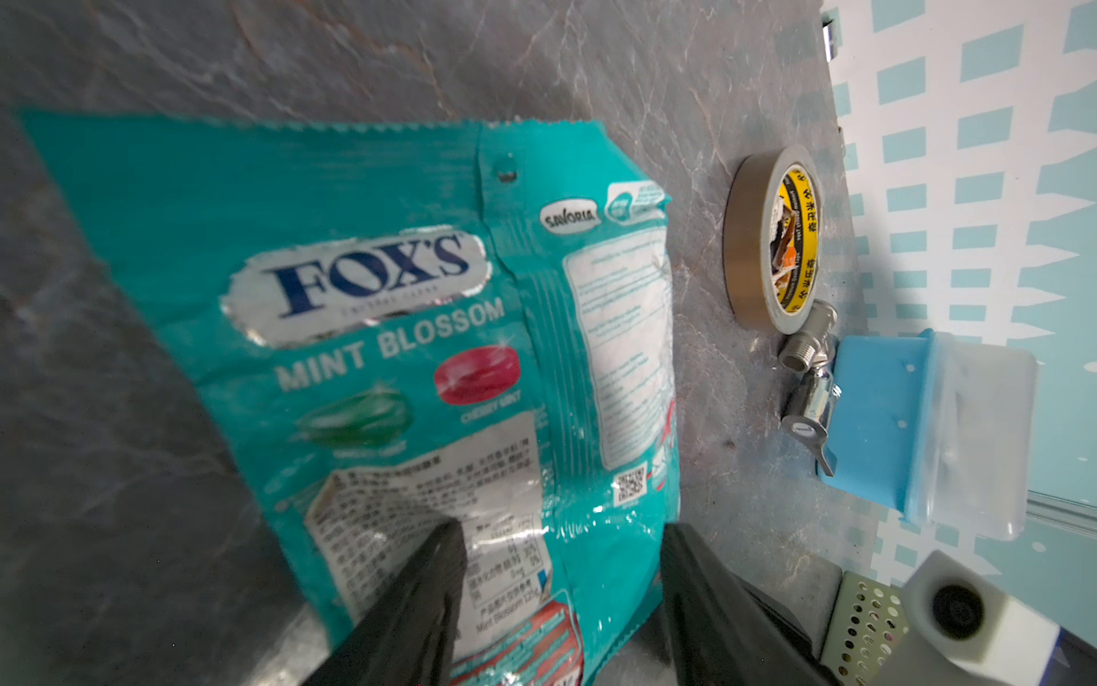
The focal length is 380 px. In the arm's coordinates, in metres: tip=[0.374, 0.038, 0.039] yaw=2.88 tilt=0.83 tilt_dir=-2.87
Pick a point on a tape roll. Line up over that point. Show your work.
Tape roll: at (771, 218)
Where the gripper would land: (526, 530)
Gap right in the image ≈ 0.158 m
Gap up in the image ≈ 0.096 m
Image right, in the arm's axes = (cos(yaw), sin(yaw)) = (cos(2.88), sin(2.88)) = (-0.966, 0.259)
Image up, in the arm's axes = (-sin(yaw), cos(yaw)) = (-0.259, -0.966)
Move = gap right × image right + gap up × image up = 0.158 × (-0.966, 0.259) + 0.096 × (-0.259, -0.966) = (-0.177, -0.052) m
New position = tip + move = (0.374, 0.038) + (-0.177, -0.052) = (0.197, -0.014) m
Length of the move = √((-0.177)² + (-0.052)²) = 0.184 m
Lined up before the move (within 0.02 m)? 0.184 ≥ 0.02, so no
